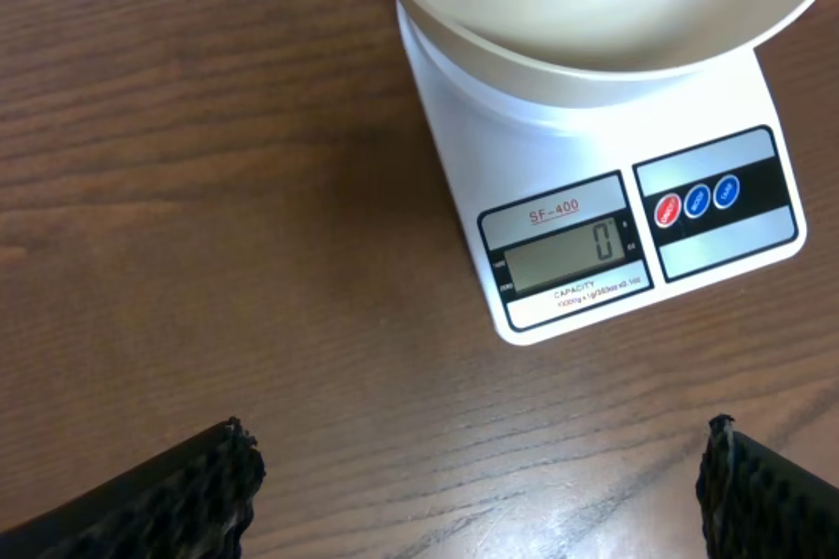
Operator: Determine how far the end effector tips are from the display @ (578, 250). (in cm) Digits only.
Robot: 14
Operator: how far forward must the claw go to be level with the white scale @ (626, 201)
(in cm) Digits only.
Robot: 15
Operator: How far do I need to slide sideways to line up with the white scale @ (626, 201), in cm? Digits only. Positive means right.
Robot: 6
